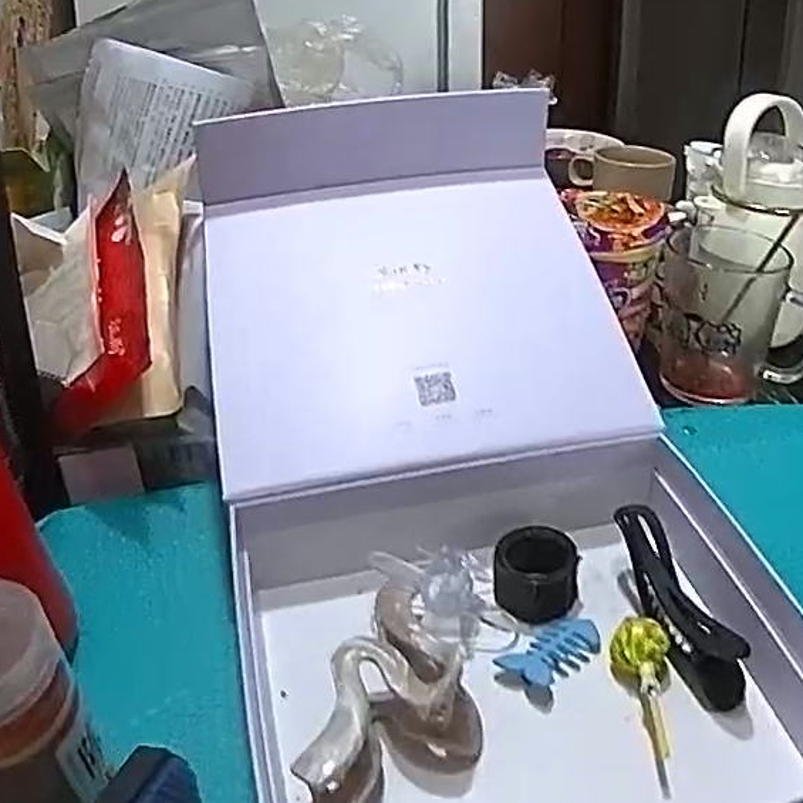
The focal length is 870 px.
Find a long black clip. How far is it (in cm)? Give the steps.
Pixel: (678, 609)
Opposite edges: (612, 518), (744, 702)
Apparent size = sqrt((744 - 612)^2 + (702 - 518)^2) = 226 px
Actual size ≈ 10.8 cm
Distance = focal length * actual size / apparent size = 870 * 10.8 / 226 = 41.6 cm
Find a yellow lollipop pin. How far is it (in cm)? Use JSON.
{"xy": [644, 670], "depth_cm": 36.9}
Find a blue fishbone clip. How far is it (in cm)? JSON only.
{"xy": [540, 663], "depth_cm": 38.1}
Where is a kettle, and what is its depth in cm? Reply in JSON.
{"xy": [763, 188], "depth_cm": 58.5}
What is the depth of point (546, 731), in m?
0.363
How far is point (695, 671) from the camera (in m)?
0.374
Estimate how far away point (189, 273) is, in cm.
49.2
